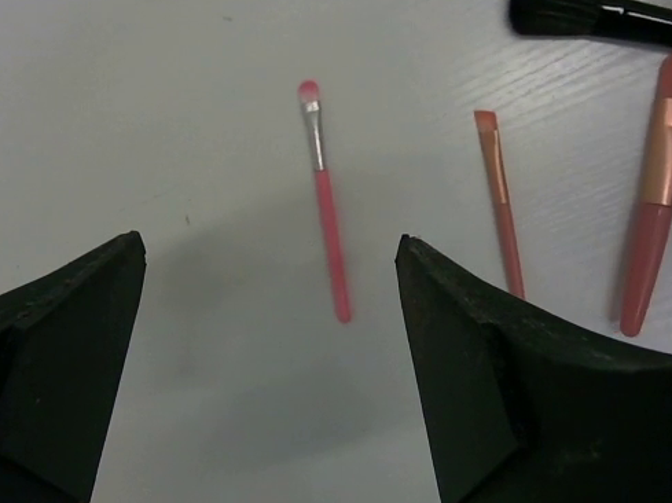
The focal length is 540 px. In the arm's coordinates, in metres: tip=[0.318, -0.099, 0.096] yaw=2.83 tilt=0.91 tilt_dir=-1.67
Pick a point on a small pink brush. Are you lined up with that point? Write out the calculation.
Small pink brush: at (308, 91)
Where the gripper would land, going straight down: (329, 223)
Offset right in the image ~ -0.008 m
Offset up in the image ~ 0.057 m
Image right, in the arm's axes = (cos(yaw), sin(yaw)) = (cos(2.83), sin(2.83)) = (-0.952, 0.307)
Image up, in the arm's axes = (-sin(yaw), cos(yaw)) = (-0.307, -0.952)
Move = offset right * image right + offset up * image up = -0.008 * (-0.952, 0.307) + 0.057 * (-0.307, -0.952) = (-0.010, -0.057) m
Goal = tip + move = (0.318, -0.099) + (-0.010, -0.057) = (0.308, -0.156) m
Distance to move = sqrt((-0.010)**2 + (-0.057)**2) = 0.058 m
Lined up (within 0.02 m)? 0.058 >= 0.02, so no
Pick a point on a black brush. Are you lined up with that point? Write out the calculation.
Black brush: at (550, 4)
Where the gripper would land, going straight down: (329, 223)
Offset right in the image ~ 0.088 m
Offset up in the image ~ 0.084 m
Image right, in the arm's axes = (cos(yaw), sin(yaw)) = (cos(2.83), sin(2.83)) = (-0.952, 0.307)
Image up, in the arm's axes = (-sin(yaw), cos(yaw)) = (-0.307, -0.952)
Move = offset right * image right + offset up * image up = 0.088 * (-0.952, 0.307) + 0.084 * (-0.307, -0.952) = (-0.110, -0.053) m
Goal = tip + move = (0.318, -0.099) + (-0.110, -0.053) = (0.208, -0.152) m
Distance to move = sqrt((-0.110)**2 + (-0.053)**2) = 0.122 m
Lined up (within 0.02 m)? 0.122 >= 0.02, so no
